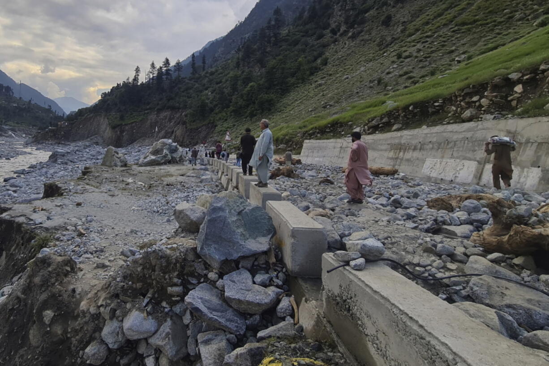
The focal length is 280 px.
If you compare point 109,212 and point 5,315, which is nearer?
point 5,315

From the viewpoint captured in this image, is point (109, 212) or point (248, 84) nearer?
point (109, 212)

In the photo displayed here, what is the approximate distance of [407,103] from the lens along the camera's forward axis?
14914 millimetres

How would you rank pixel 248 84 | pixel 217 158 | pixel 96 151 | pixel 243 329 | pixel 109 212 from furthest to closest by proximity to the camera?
pixel 248 84 > pixel 96 151 > pixel 217 158 > pixel 109 212 > pixel 243 329

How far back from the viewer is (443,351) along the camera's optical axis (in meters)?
1.54

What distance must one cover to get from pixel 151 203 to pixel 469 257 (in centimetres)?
1050

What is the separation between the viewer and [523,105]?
9898mm

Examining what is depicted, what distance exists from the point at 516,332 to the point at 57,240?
8.15 metres

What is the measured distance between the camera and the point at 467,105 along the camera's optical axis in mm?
12031

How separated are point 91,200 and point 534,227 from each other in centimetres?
1238

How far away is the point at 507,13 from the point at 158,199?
3623cm

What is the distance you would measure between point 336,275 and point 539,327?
5.16 ft

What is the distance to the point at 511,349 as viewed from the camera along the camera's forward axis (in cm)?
160

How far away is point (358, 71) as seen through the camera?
38.3 meters

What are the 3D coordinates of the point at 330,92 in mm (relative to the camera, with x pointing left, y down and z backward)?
(-7348, -11828, -37031)

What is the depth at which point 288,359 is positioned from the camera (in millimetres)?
2418

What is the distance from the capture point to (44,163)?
28562 millimetres

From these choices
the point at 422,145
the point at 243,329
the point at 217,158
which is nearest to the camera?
the point at 243,329

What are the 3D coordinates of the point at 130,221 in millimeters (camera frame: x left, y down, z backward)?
(4406, 1196, -8695)

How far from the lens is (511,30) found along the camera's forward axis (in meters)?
24.9

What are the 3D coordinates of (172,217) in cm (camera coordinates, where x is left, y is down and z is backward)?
(335, 112, -931)

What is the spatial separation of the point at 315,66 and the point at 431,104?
41.9 meters

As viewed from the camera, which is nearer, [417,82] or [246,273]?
[246,273]
